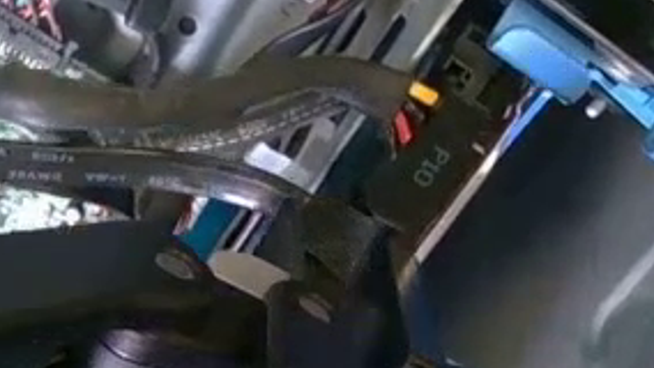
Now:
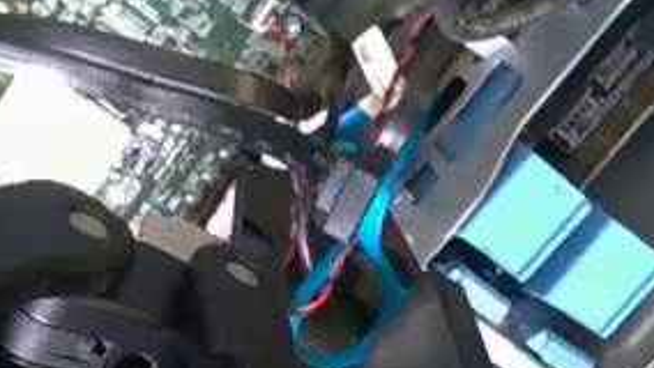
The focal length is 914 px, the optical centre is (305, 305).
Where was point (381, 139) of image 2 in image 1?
hidden
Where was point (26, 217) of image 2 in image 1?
on the gripper
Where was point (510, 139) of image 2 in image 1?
hidden
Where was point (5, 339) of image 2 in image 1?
on the gripper
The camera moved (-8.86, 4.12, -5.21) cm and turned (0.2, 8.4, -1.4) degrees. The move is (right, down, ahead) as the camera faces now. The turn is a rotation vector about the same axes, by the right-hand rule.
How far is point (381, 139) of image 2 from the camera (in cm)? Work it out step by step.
In image 1: hidden, so can't triangulate
Depth ≈ 24.1 cm
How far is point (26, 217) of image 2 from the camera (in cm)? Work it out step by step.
In image 1: it moves with the camera, so can't triangulate
Depth ≈ 10.1 cm
